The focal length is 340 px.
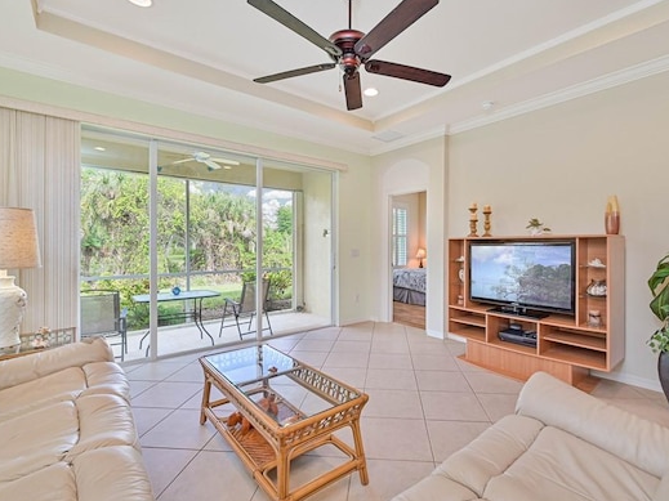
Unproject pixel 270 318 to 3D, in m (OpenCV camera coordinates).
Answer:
(-0.89, 0.97, 4.83)

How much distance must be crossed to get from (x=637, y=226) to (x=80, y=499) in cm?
392

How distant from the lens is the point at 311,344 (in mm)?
4196

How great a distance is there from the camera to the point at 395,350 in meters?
3.89

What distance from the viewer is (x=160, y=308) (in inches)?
155

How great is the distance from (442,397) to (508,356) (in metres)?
0.95

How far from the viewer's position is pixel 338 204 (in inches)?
198

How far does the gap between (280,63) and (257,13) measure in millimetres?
694

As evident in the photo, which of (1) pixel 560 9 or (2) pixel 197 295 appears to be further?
(2) pixel 197 295

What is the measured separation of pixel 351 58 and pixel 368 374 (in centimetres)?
266

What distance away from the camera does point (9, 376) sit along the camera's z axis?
2059 millimetres

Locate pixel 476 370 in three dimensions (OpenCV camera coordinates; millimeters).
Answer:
(1434, 1205, 3270)

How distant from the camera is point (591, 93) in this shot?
9.83 feet

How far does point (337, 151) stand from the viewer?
197 inches

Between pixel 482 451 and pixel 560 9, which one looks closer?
pixel 482 451

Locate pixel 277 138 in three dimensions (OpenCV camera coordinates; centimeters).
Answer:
(-72, -146, 444)

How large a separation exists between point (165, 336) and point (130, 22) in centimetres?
320

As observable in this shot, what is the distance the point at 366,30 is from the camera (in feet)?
8.69

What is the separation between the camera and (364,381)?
3.06 m

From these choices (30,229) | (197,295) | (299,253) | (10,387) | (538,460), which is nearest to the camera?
(538,460)

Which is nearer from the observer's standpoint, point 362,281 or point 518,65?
point 518,65

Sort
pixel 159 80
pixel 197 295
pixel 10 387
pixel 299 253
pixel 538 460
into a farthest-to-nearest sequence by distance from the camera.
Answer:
pixel 299 253 → pixel 197 295 → pixel 159 80 → pixel 10 387 → pixel 538 460

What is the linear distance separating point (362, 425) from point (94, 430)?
153 cm
